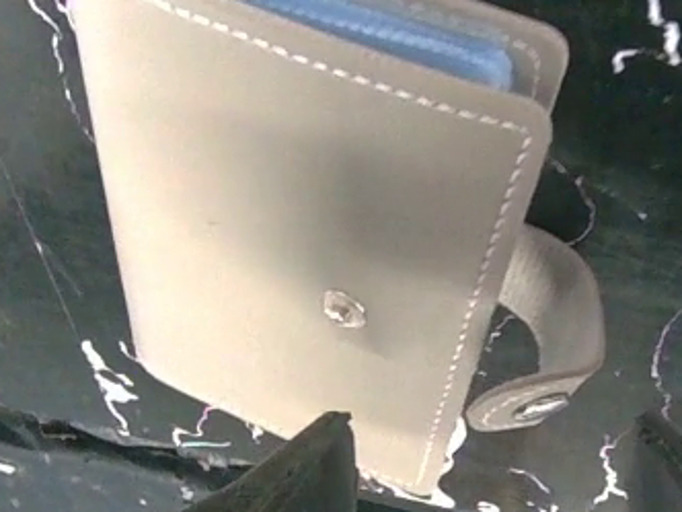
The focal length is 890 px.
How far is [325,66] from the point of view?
129mm

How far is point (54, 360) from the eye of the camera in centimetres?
26.1

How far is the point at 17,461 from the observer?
1.090 ft

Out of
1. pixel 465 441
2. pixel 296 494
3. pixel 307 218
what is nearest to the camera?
pixel 296 494

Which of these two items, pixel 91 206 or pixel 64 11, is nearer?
pixel 64 11

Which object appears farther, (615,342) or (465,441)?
(465,441)

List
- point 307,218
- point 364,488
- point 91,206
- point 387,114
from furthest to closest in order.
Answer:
point 364,488 > point 91,206 > point 307,218 > point 387,114

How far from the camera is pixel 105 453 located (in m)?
0.313

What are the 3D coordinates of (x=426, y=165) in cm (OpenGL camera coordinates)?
(1.3, 1.3, -13.2)

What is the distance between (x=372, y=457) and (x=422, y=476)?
1.1 cm

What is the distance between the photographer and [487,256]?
0.139 m

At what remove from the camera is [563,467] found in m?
0.221

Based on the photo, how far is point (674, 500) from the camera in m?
0.096

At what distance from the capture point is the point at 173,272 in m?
0.177

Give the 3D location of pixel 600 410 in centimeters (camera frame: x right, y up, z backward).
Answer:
(6.0, -3.6, -19.9)

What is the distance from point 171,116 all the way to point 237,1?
26 millimetres

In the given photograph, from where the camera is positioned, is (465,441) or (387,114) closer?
(387,114)

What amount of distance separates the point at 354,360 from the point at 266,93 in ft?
0.186

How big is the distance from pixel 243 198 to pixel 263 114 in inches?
0.75

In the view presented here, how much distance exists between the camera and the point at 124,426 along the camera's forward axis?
0.278 m

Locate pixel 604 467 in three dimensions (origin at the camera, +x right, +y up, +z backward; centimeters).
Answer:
(6.6, -5.3, -21.5)

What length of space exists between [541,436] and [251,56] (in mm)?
126

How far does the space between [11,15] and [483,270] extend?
9.6 centimetres
